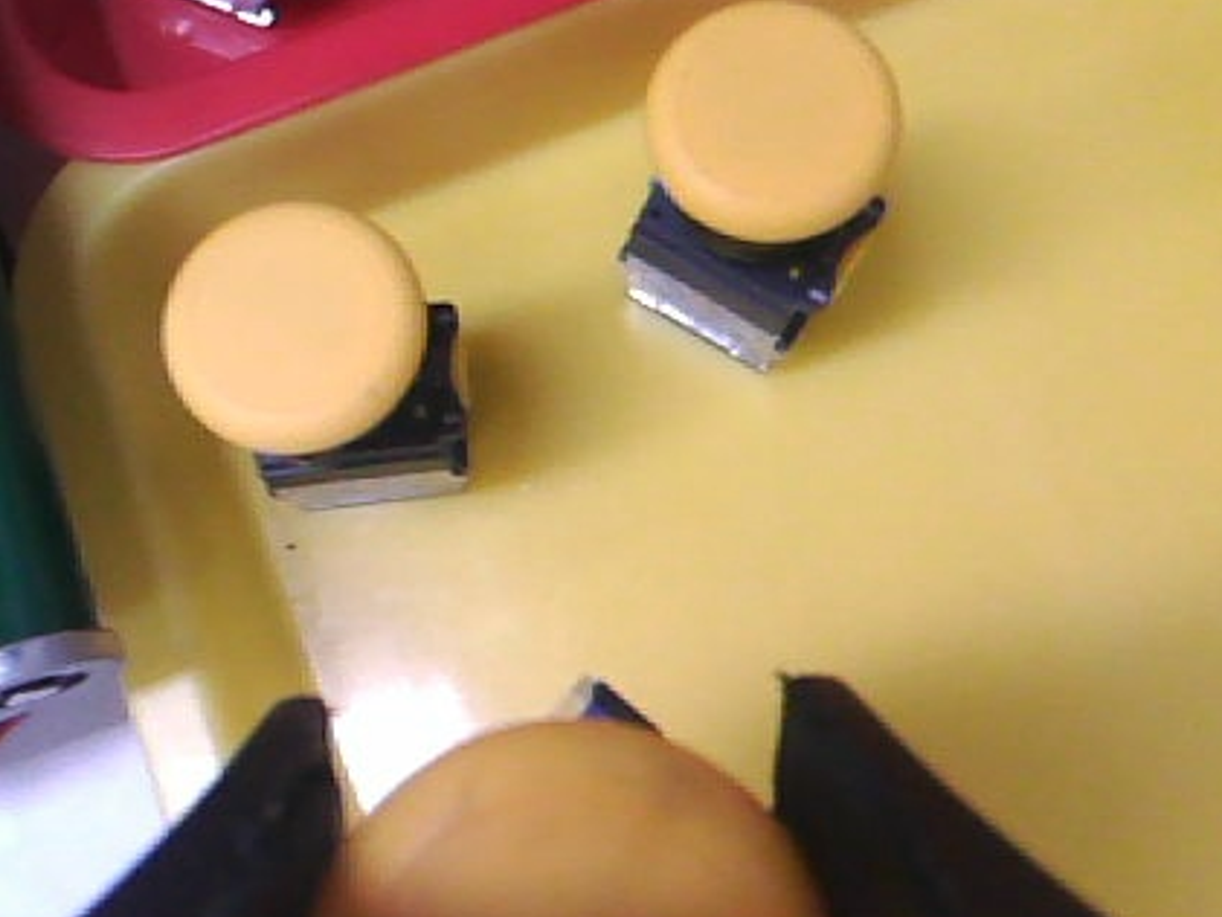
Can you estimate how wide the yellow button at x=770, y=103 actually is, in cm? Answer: 3.6 cm
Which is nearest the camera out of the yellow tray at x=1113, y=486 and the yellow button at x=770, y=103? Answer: The yellow button
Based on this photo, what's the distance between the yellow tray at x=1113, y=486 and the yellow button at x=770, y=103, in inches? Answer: 4.4 in
